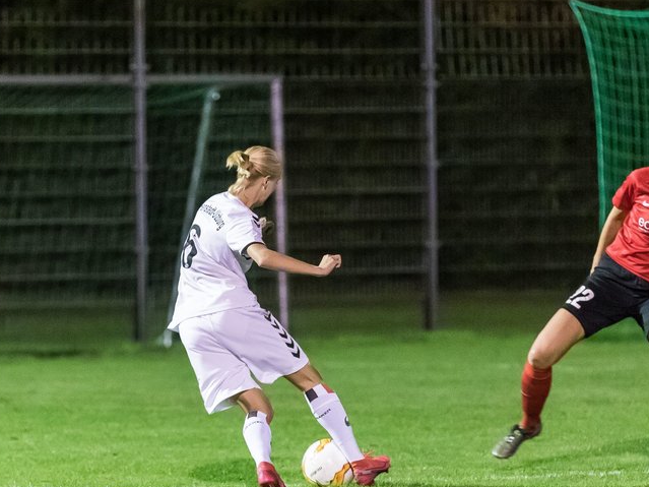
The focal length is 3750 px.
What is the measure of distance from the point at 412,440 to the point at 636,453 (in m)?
1.76

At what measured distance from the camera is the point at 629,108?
117ft

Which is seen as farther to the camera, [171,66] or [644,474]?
[171,66]

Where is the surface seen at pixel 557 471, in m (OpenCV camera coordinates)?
(1.12, 1.09, 18.00)

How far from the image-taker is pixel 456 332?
119ft

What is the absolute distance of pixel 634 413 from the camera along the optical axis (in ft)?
74.0

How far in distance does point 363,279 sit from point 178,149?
2558 millimetres

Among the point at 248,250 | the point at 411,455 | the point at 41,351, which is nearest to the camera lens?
the point at 248,250

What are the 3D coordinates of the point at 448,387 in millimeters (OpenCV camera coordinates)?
(865, 1007, 26185)

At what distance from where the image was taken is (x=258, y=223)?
16.5 meters

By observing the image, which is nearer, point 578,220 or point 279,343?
point 279,343

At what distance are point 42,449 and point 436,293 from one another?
17620 millimetres

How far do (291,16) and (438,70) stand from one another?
5.67 meters

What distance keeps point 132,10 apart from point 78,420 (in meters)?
17.0

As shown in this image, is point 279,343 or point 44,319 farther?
point 44,319

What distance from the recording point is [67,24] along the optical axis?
3952 cm

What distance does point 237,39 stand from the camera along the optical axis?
41.8 metres

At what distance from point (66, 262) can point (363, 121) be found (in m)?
4.13

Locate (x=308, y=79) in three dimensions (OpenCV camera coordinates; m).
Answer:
(-0.16, -1.58, 36.28)

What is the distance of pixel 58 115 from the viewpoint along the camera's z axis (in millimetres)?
37629

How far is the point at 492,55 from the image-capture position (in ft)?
139

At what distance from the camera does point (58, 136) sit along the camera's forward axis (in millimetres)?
36720

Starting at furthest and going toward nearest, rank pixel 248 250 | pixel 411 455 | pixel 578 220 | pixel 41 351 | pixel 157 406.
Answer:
1. pixel 578 220
2. pixel 41 351
3. pixel 157 406
4. pixel 411 455
5. pixel 248 250
